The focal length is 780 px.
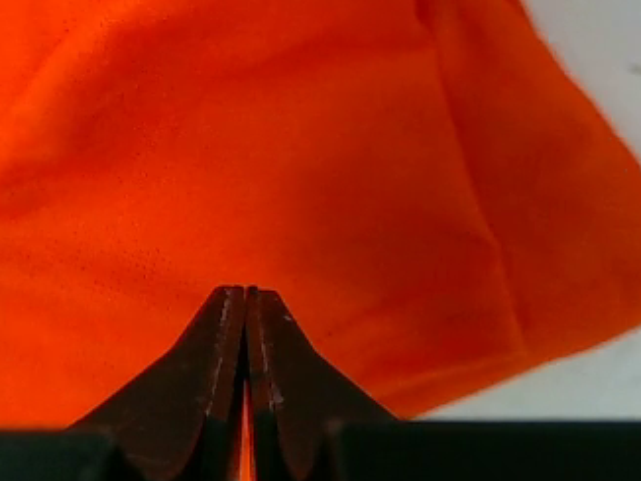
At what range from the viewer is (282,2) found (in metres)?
0.15

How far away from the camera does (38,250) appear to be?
0.566 feet

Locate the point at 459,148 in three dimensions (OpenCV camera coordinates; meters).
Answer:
(0.030, -0.021, 0.174)

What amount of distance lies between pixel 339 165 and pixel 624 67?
0.234ft

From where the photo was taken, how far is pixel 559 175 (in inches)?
7.01

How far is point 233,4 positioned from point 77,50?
0.109ft

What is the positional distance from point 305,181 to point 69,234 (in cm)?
5.5

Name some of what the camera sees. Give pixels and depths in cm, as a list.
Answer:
- orange cloth (193,105): 16.5 cm

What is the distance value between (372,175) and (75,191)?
0.07m

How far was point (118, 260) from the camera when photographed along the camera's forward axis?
0.575 ft

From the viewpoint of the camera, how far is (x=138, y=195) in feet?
0.56

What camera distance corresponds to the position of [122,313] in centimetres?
17.9

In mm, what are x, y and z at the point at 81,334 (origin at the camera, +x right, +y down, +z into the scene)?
(-56, 22, 180)

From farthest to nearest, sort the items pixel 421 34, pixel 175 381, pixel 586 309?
pixel 586 309, pixel 421 34, pixel 175 381

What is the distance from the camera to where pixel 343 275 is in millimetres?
182

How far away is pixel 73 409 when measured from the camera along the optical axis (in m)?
0.18

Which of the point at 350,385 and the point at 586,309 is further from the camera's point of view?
the point at 586,309
